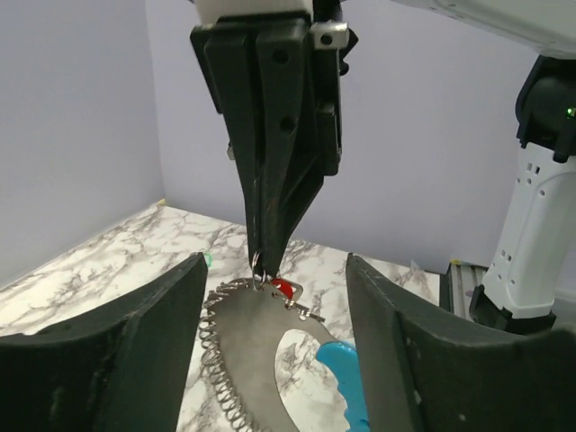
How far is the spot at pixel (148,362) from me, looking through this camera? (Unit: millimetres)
90 millimetres
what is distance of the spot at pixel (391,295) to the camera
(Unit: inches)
3.9 inches
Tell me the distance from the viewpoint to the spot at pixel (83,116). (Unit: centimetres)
68.1 centimetres
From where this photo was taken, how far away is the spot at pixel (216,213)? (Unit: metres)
0.934 metres
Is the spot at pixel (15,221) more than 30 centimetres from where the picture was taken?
Yes
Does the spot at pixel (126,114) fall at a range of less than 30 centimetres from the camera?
No
